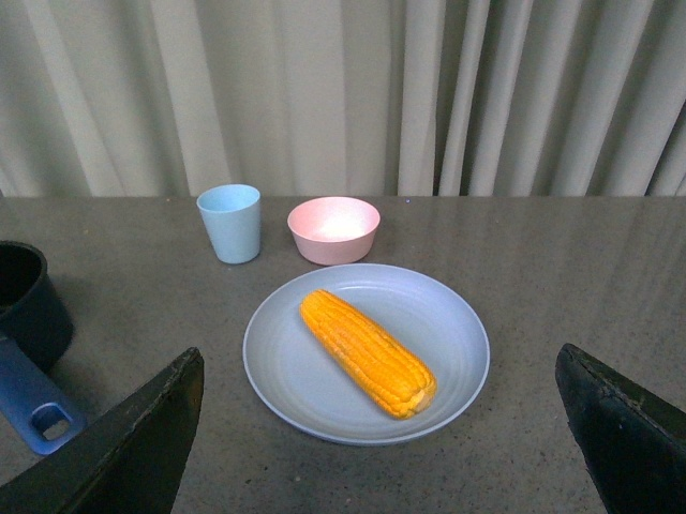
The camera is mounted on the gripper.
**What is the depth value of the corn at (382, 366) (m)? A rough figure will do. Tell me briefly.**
The depth of the corn at (382, 366) is 0.34 meters.

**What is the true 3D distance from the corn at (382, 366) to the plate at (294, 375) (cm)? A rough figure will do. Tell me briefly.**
Taking depth into account, the corn at (382, 366) and the plate at (294, 375) are 9 centimeters apart.

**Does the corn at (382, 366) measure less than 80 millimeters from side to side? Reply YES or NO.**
YES

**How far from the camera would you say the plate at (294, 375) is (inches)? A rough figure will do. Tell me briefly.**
In this image, the depth of the plate at (294, 375) is roughly 15 inches.

